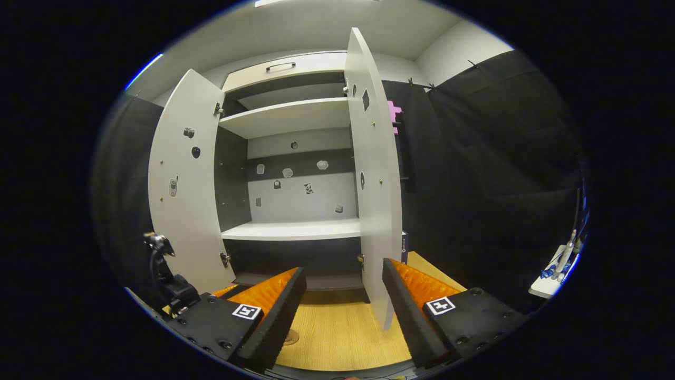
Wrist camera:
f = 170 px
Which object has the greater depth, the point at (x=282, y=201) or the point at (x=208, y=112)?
The point at (x=282, y=201).
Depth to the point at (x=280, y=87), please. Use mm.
~516 mm.
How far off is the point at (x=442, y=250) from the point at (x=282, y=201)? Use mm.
~1072 mm.
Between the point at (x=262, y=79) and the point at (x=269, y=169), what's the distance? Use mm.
~462 mm.
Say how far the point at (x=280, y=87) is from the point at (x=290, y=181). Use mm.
~479 mm.
